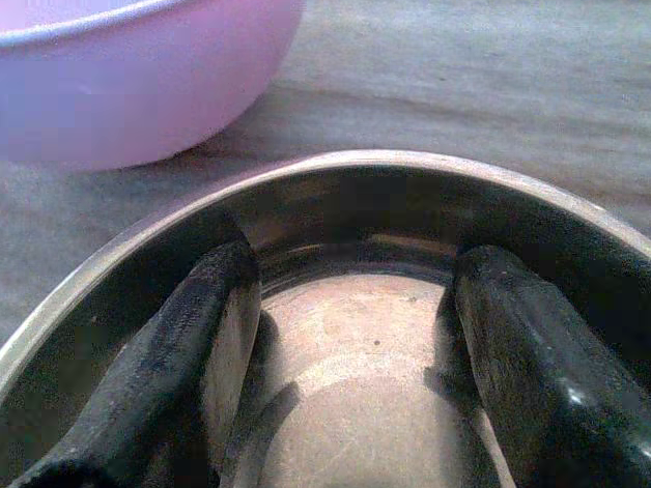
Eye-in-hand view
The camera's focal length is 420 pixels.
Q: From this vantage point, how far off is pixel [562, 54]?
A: 168 mm
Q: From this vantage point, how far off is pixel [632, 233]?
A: 109 mm
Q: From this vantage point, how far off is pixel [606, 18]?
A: 182 mm
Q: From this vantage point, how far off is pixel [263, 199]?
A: 95 mm
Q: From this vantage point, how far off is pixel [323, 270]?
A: 111 mm
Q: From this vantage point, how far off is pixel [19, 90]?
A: 73 mm
